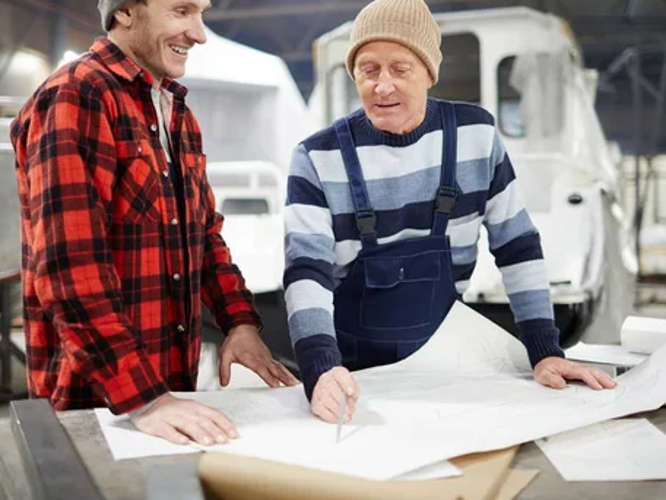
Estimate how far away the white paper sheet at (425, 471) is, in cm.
87.2
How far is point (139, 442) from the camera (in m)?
1.014
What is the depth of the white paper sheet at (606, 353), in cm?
151.9
